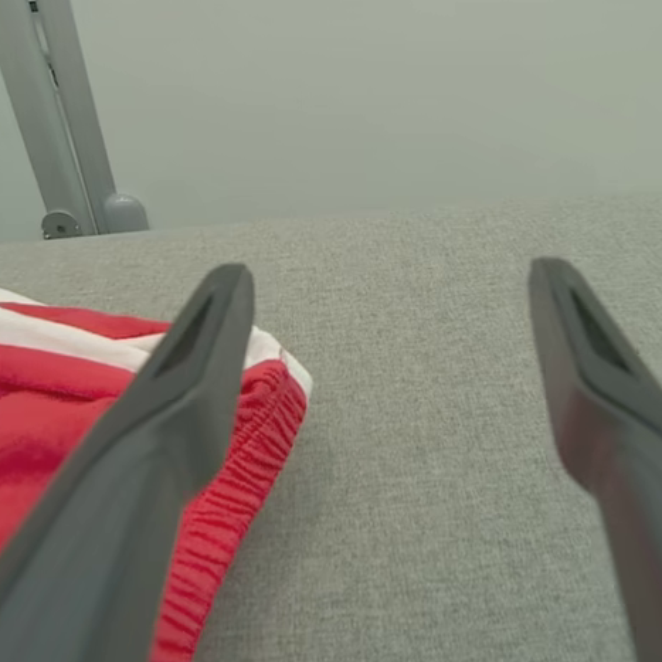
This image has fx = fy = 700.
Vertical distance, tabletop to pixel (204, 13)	52 mm
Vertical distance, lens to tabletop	178 mm
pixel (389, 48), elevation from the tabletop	16 mm
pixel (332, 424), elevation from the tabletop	0 mm
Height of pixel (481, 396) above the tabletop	0 mm
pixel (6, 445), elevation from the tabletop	48 mm
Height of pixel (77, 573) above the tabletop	120 mm
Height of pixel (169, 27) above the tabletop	40 mm
